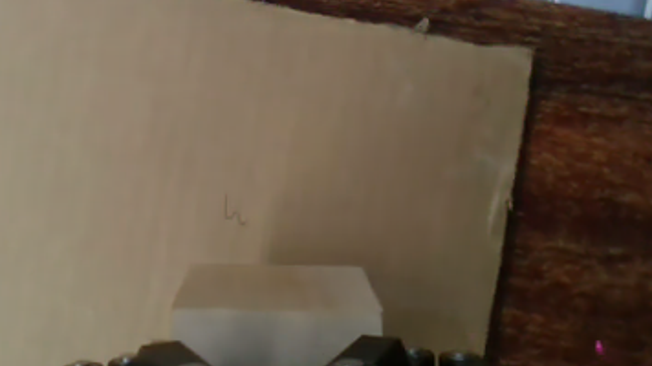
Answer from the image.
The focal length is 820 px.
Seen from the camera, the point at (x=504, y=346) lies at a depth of 33.4 centimeters.
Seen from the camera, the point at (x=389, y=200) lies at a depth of 31.8 centimeters.
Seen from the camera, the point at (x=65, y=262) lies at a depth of 31.0 centimeters.
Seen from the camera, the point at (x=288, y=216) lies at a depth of 31.5 centimeters.
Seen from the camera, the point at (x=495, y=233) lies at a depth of 32.2 centimeters.
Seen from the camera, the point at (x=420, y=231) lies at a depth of 32.0 centimeters.
